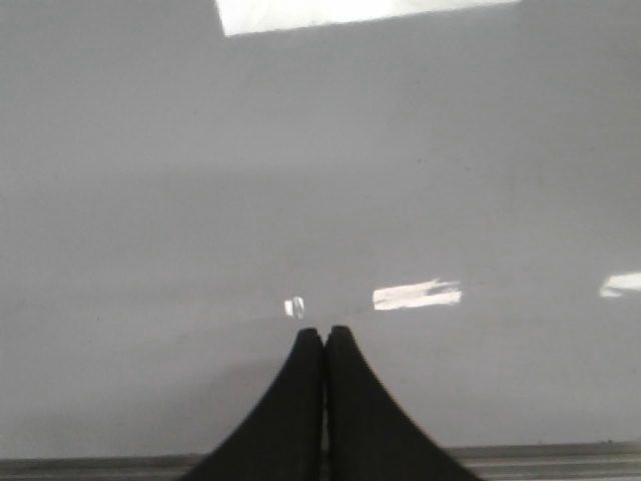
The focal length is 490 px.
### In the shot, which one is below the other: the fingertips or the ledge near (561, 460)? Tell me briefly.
In the shot, the ledge near (561, 460) is below the fingertips.

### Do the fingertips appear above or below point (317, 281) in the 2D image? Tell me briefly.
The fingertips appear below point (317, 281) in the 2D image.

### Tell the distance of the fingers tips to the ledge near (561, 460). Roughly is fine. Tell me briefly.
10 centimetres from the fingertips.

